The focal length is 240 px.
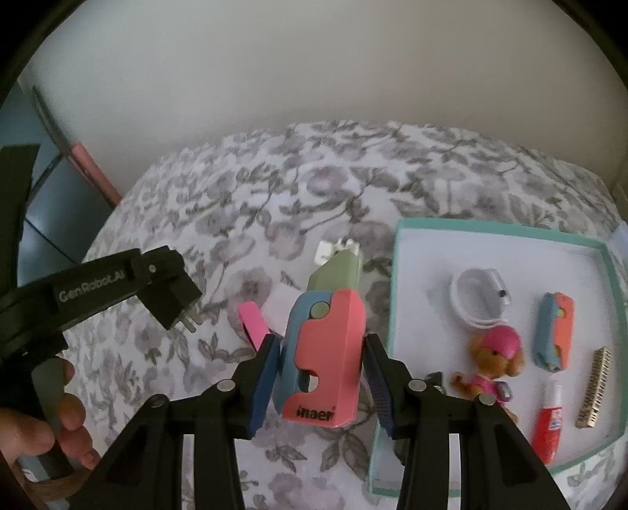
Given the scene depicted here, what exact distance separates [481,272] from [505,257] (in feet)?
0.191

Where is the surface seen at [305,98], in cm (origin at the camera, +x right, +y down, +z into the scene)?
(-2.7, -37.4, 40.7)

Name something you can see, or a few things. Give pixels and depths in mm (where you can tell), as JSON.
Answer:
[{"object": "white coiled band", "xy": [476, 297]}, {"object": "gold comb", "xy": [594, 386]}, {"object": "red tube", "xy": [550, 423]}, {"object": "blue-orange toy", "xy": [555, 332]}, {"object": "teal tray", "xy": [506, 232], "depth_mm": 186}]

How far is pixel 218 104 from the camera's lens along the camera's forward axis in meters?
0.465

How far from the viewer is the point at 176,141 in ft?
1.992

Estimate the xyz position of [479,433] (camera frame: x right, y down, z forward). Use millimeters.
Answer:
(50, 49, 50)

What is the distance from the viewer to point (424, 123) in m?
0.364

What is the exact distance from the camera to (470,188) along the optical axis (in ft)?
0.776

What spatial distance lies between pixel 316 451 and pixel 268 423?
5.0cm

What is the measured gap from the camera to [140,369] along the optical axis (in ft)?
0.793

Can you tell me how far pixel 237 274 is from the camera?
0.274 m

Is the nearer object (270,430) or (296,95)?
(270,430)

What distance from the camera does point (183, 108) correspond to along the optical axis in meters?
0.487

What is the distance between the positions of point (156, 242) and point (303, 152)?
0.307 m

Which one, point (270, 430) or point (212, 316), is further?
point (212, 316)

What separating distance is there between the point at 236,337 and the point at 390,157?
1.026 ft

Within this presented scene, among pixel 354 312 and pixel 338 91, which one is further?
pixel 338 91

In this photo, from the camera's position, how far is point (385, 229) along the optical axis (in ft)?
0.822
